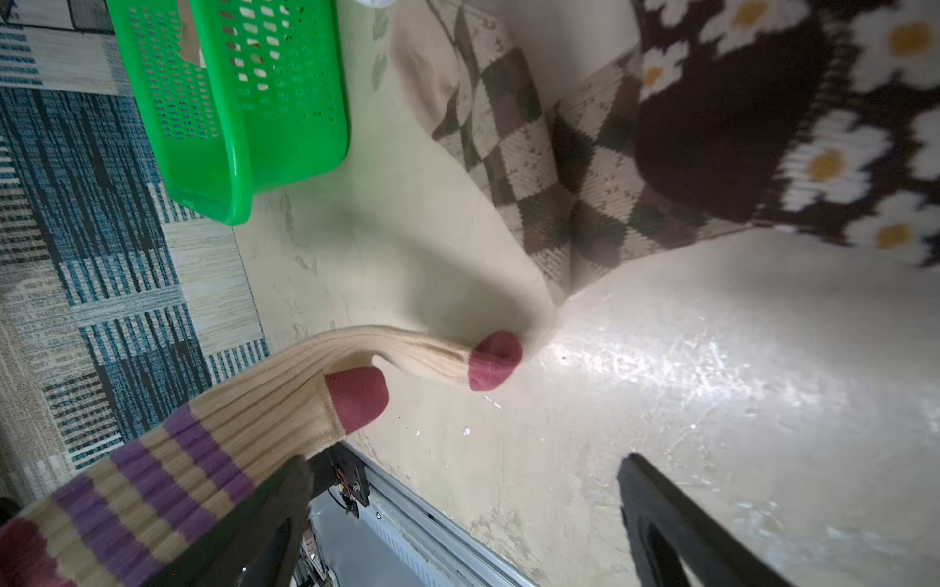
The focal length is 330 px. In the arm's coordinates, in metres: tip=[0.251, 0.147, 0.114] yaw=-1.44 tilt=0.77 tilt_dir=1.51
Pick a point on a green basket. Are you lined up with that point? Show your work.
Green basket: pixel (243, 121)
Where the gripper would land, going straight down: (610, 348)
Error right in the image ~ -0.186 m
Error up in the image ~ 0.103 m
Image right, in the arm's axes = (cos(yaw), sin(yaw)) = (cos(-1.44), sin(-1.44)) = (0.130, -0.991)
Image up, in the arm's axes = (-sin(yaw), cos(yaw)) = (0.991, 0.130)
Move = error right * image right + error up * image up = -0.186 * (0.130, -0.991) + 0.103 * (0.991, 0.130) = (0.078, 0.198) m
Target = tip + move = (0.251, 0.147) + (0.078, 0.198) = (0.329, 0.345) m
Length of the move = sqrt(0.078**2 + 0.198**2) = 0.213 m
Lined up (within 0.02 m)? 0.213 >= 0.02, so no
